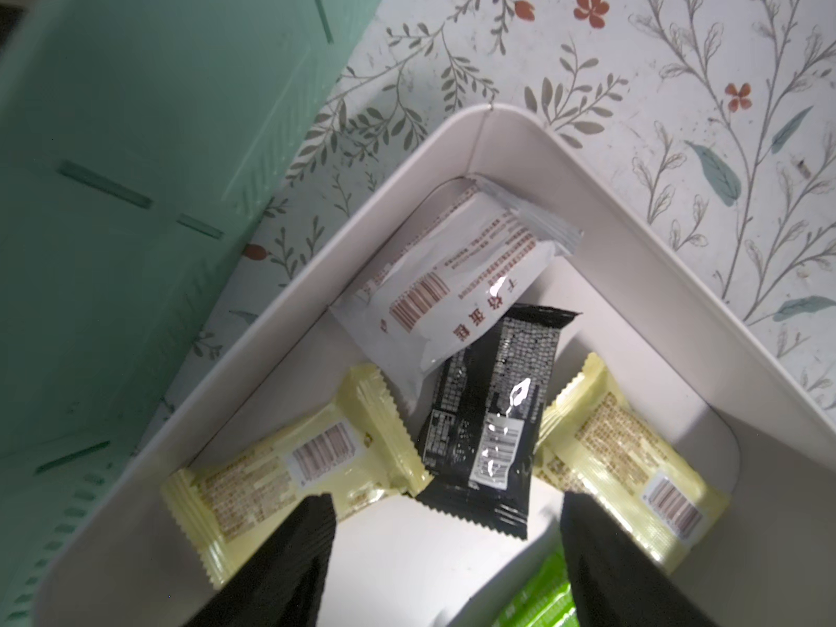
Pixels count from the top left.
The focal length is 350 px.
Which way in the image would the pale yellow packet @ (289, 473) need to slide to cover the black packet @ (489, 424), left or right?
right

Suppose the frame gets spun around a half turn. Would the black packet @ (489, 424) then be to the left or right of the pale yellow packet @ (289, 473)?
left

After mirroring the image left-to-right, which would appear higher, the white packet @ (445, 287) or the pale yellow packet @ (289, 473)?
the white packet

